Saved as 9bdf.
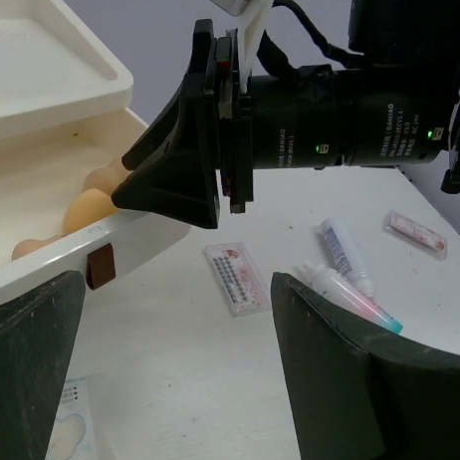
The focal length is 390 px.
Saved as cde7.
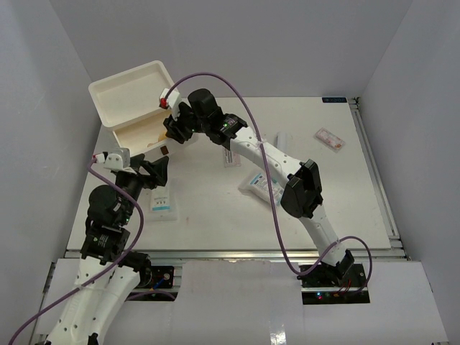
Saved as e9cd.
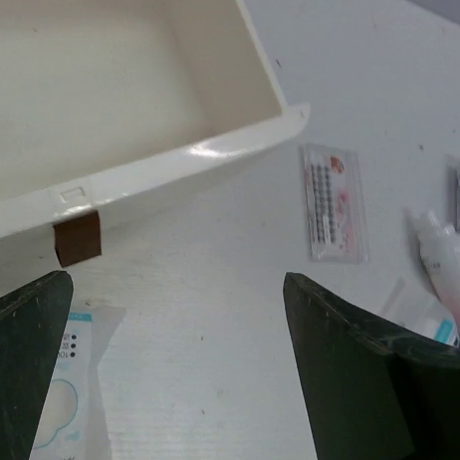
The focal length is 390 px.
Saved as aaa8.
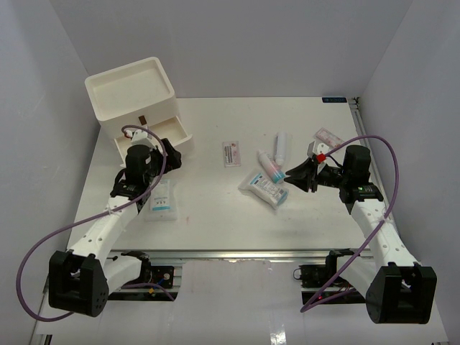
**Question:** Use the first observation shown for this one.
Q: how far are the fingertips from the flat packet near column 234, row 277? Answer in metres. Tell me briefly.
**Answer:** It's 0.428 m.

